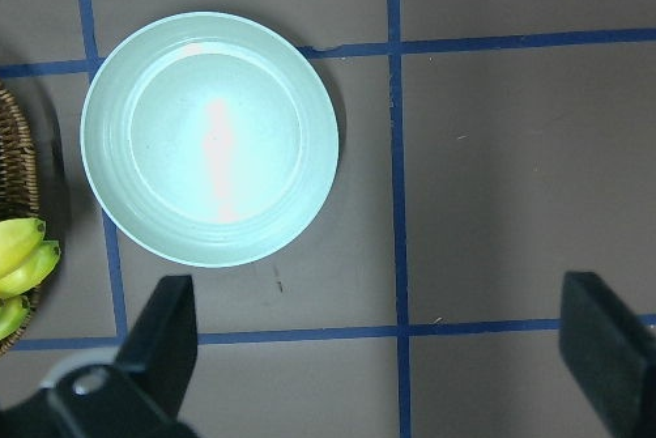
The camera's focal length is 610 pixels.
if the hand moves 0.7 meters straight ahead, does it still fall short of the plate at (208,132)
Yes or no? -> no
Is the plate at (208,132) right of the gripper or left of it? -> left
